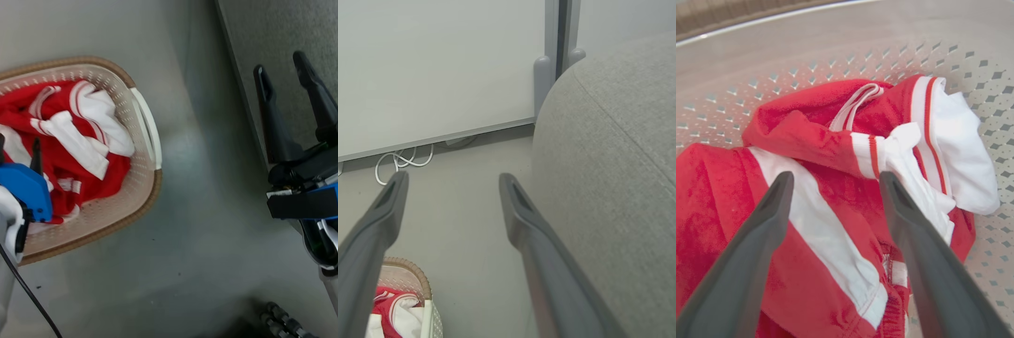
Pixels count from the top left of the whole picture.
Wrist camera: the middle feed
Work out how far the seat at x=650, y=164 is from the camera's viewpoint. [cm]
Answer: approximately 16.6 cm
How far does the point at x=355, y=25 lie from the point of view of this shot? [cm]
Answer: approximately 42.3 cm
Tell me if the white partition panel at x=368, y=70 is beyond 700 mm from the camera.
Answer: no
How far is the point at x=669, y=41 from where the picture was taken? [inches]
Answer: approximately 10.3 in
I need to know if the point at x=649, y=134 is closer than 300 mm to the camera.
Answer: yes
